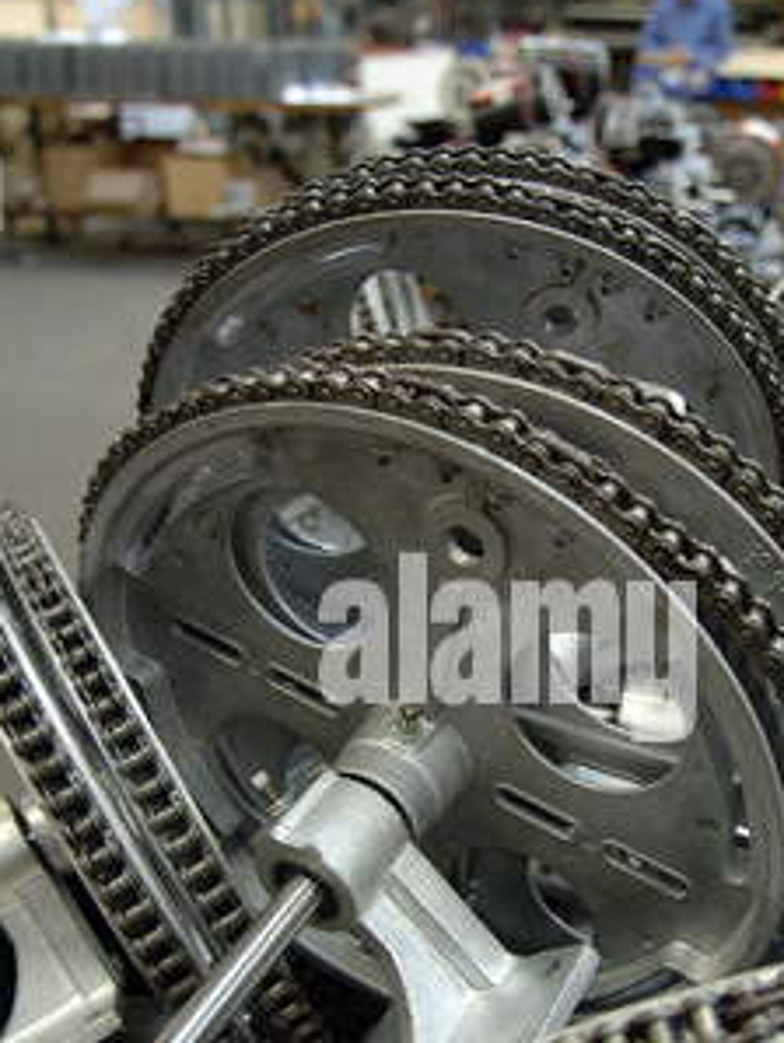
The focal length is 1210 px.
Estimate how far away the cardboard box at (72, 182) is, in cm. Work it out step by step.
Edges: (68, 142), (68, 213)
Physical span ~ 32.0 cm
Apparent span = 213 - 142 = 71 px
Depth = focal length * physical span / apparent span = 1210 * 32.0 / 71 = 545.4 cm
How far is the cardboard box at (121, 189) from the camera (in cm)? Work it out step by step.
Edges: (82, 190), (160, 195)
Physical span ~ 34.8 cm
Apparent span = sqrt((160 - 82)**2 + (195 - 190)**2) = 78 px
Depth = focal length * physical span / apparent span = 1210 * 34.8 / 78 = 539.8 cm
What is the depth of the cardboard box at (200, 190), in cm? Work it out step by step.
Edges: (160, 177), (230, 177)
Physical span ~ 30.3 cm
Apparent span = 230 - 160 = 70 px
Depth = focal length * physical span / apparent span = 1210 * 30.3 / 70 = 523.8 cm
